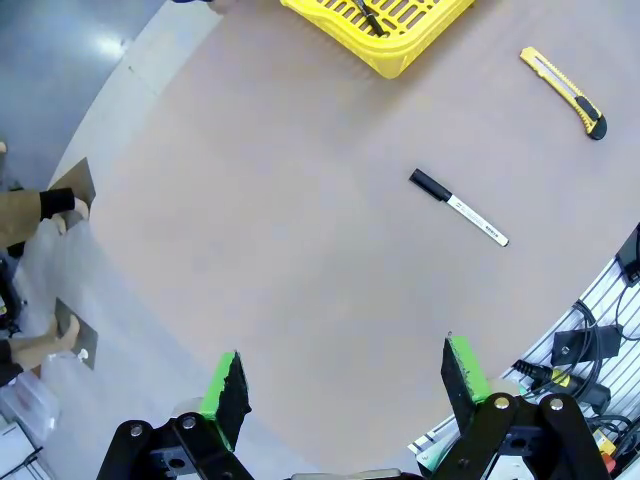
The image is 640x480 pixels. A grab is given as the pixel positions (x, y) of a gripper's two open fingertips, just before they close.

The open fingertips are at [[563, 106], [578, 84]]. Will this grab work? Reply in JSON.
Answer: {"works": true}

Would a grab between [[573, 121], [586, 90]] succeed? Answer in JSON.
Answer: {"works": true}

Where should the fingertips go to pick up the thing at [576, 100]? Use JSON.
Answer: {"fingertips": [[558, 103], [574, 78]]}

